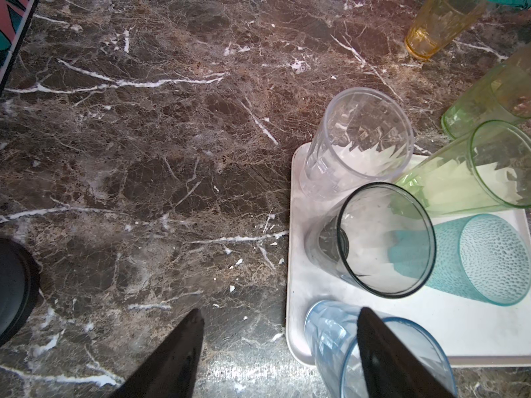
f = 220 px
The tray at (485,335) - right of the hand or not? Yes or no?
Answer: Yes
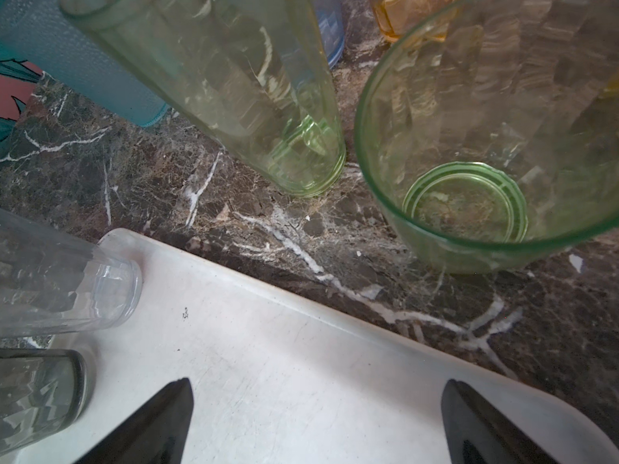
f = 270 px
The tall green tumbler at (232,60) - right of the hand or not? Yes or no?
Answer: No
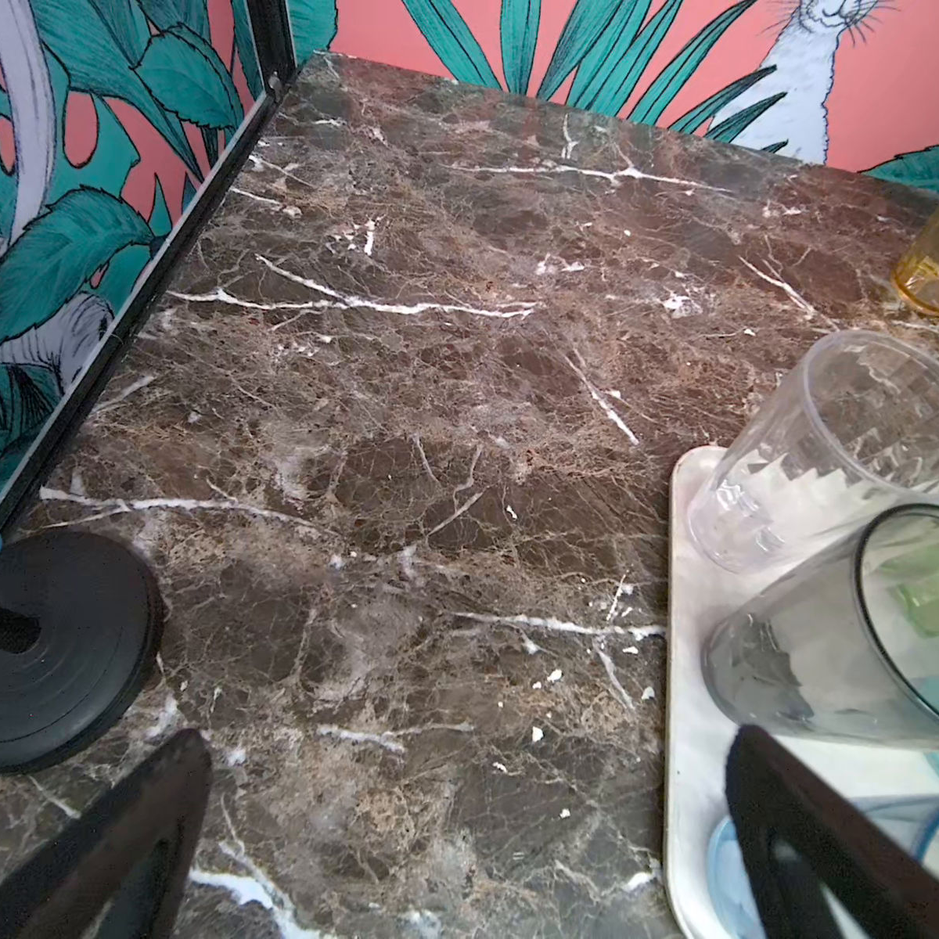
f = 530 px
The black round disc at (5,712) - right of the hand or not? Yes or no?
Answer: No
